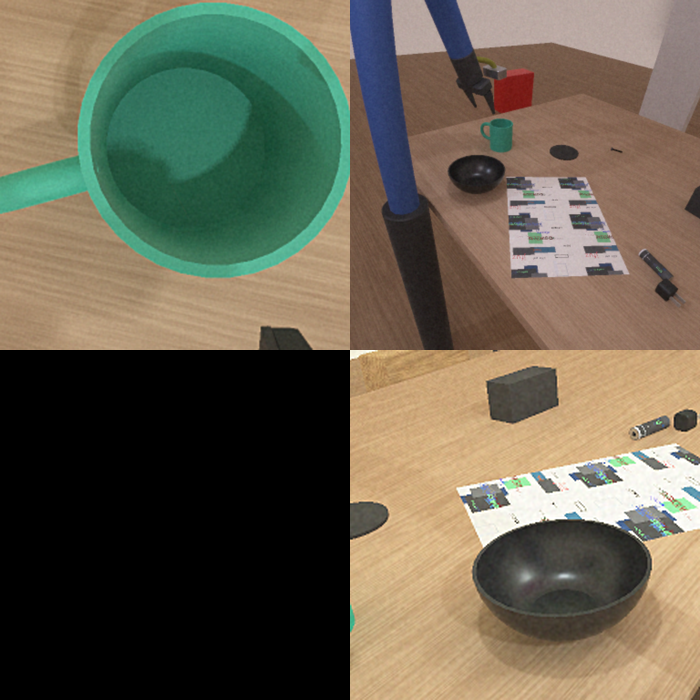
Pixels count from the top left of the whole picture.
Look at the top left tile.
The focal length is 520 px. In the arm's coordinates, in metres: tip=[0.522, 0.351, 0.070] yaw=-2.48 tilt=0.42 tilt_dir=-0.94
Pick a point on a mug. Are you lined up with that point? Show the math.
Mug: at (204, 143)
Spot straight below the gripper: (104, 236)
Error right in the image ≈ 0.038 m
Error up in the image ≈ 0.035 m
Image right, in the arm's axes = (cos(yaw), sin(yaw)) = (cos(-2.48), sin(-2.48)) = (-0.789, -0.614)
Image up, in the arm's axes = (-sin(yaw), cos(yaw)) = (0.614, -0.789)
Move = error right × image right + error up × image up = 0.038 × (-0.789, -0.614) + 0.035 × (0.614, -0.789) = (-0.008, -0.051) m
New position = tip + move = (0.522, 0.351) + (-0.008, -0.051) = (0.514, 0.300) m
Distance to move = √((-0.008)² + (-0.051)²) = 0.052 m
Lined up (within 0.02 m)? 0.052 ≥ 0.02, so no
